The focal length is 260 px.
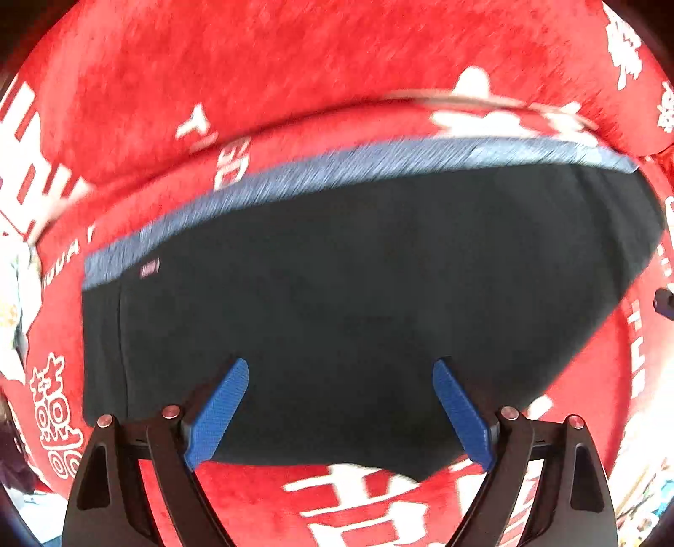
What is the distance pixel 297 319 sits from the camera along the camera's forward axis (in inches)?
7.17

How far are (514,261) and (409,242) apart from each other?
92mm

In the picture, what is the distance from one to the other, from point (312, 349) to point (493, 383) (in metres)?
0.131

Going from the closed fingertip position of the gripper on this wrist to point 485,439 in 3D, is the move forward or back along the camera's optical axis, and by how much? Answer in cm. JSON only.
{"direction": "back", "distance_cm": 7.0}

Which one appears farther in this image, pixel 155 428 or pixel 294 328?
pixel 294 328

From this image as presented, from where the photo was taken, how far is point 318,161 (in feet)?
0.708

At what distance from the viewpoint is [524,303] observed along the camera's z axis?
0.162 metres

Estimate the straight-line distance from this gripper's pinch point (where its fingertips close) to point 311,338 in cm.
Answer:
4.9

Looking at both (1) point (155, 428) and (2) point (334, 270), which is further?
(2) point (334, 270)

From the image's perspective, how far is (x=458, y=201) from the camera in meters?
0.194

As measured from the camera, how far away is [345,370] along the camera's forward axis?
16.7cm

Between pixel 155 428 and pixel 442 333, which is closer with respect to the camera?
pixel 155 428

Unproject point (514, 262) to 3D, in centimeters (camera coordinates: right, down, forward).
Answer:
(14.6, -1.6, 17.4)

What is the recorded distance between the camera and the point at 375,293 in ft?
0.595

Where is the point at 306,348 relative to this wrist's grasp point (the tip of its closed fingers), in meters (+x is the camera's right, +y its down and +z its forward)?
(-0.020, 0.011, 0.045)

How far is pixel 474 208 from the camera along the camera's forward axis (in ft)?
0.627

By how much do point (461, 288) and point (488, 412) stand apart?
0.119 meters

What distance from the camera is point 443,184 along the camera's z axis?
200 millimetres

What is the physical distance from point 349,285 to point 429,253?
65 mm

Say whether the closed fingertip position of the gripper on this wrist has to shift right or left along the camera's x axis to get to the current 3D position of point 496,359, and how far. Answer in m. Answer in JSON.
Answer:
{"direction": "right", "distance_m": 0.114}

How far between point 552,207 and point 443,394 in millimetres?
227

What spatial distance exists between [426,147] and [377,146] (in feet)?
0.153

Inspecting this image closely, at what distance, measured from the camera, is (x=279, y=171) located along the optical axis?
21.7 centimetres

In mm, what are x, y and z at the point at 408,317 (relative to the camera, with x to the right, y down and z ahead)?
(50, 25, 173)

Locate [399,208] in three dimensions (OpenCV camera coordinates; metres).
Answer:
(0.051, -0.059, 0.198)
